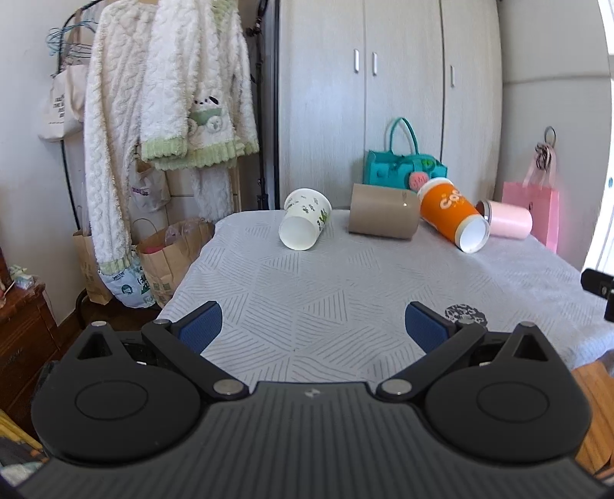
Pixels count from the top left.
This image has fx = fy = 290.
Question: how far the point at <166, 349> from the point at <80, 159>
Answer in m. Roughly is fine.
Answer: That's roughly 1.45 metres.

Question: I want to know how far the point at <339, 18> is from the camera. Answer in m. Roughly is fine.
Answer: It's 0.88 metres away.

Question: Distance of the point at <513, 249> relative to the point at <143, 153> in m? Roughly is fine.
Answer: Approximately 0.82 metres.

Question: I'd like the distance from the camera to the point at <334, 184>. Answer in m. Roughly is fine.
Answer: Roughly 1.15 metres.

